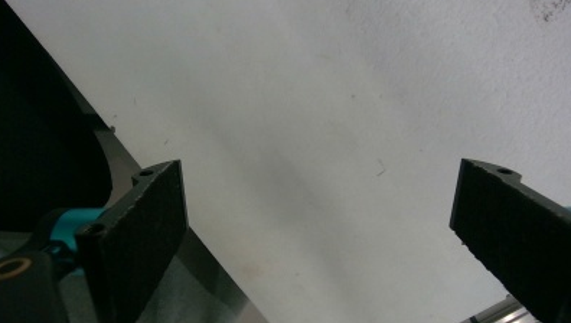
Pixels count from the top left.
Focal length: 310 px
am i right that pixel [501, 32] is further from camera than pixel [56, 219]
Yes or no? Answer: Yes
What is the depth value of pixel [172, 19] (centimeters)? Leave out the unit. Answer: 14.7
How far does pixel [163, 56] lie from the point of view of this shot (centimeters)? Leave out the unit. Answer: 15.0
10 cm — is pixel [277, 45] closer than that to the camera? Yes or no? Answer: No
For this image, determine the depth of pixel [320, 149]. In centimeters, please. Leave out the unit. Answer: 16.1
What distance is pixel [551, 81] from the camera at (centimeters)? Leave out the unit. Answer: 15.6
